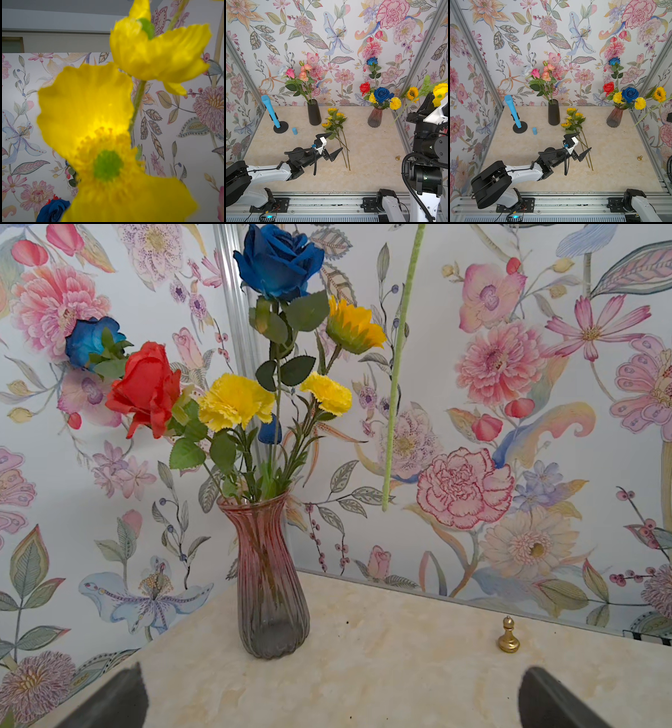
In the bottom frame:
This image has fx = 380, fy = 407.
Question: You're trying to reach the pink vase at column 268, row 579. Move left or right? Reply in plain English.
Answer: It's left for the pink vase at column 268, row 579.

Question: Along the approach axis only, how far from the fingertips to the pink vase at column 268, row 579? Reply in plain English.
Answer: 13.4 inches from the fingertips.

